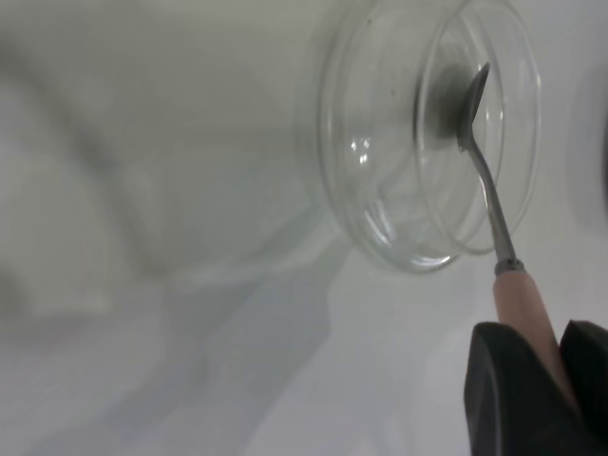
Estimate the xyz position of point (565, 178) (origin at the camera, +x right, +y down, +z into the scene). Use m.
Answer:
(0.121, -0.027, 0.278)

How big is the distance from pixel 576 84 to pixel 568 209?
59 mm

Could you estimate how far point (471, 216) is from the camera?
0.219 meters

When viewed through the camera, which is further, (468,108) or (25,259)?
(468,108)

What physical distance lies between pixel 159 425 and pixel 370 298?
77 millimetres

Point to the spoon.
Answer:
(485,181)

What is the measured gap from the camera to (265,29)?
0.467ft

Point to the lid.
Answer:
(337, 142)

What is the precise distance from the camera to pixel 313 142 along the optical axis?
0.158 meters

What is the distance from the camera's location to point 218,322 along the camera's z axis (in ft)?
0.461

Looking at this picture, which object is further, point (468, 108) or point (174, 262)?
point (468, 108)

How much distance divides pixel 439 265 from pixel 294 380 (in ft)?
0.247

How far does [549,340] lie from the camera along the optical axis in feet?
0.386

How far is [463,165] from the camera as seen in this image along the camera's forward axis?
0.210 metres

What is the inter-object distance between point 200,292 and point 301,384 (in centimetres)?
4.7

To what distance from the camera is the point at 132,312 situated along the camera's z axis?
12.4 cm

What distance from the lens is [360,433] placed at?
0.187m

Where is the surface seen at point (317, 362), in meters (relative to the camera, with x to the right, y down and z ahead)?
(0.002, 0.037, 0.168)

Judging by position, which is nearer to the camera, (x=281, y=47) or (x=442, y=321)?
(x=281, y=47)
